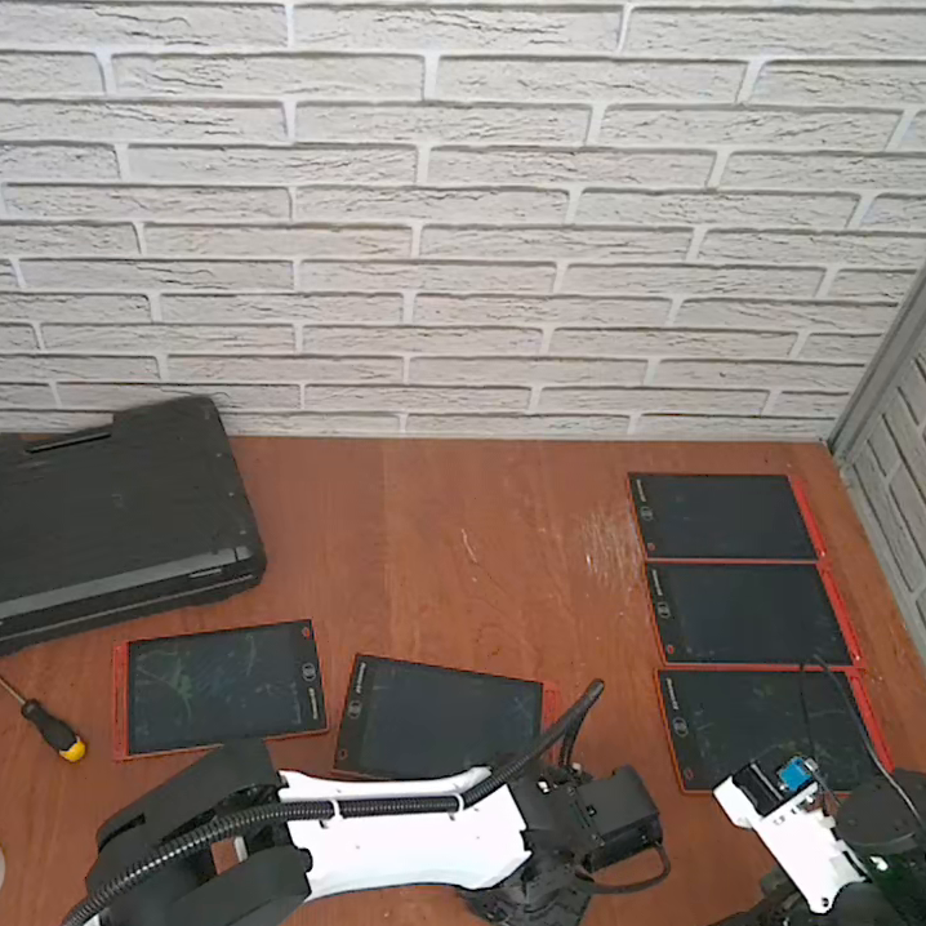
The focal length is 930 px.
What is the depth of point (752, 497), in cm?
118.7
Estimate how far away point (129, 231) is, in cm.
103.9
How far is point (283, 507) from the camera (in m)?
1.123
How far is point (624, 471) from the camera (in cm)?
119.8
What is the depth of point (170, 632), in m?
1.039
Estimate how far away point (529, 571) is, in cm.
110.6
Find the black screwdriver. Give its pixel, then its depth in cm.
(71, 748), 93.3 cm
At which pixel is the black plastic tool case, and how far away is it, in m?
(145, 510), 1.080 m
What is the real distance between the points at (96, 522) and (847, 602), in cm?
86.7
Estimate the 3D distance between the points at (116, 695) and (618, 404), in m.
0.734
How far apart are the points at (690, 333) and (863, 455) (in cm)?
31.7
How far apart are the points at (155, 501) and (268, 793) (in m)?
0.621
